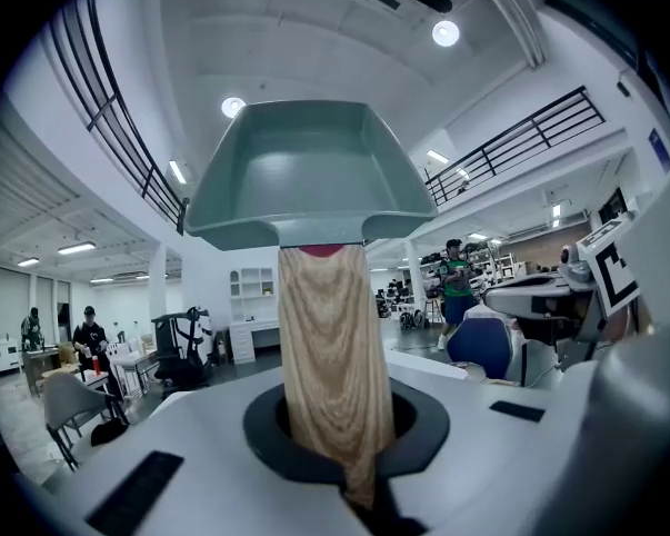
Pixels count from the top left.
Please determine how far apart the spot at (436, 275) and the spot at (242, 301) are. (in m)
4.56
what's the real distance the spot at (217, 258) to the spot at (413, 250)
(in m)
4.88
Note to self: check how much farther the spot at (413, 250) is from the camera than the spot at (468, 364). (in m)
3.61
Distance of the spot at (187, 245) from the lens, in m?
2.96
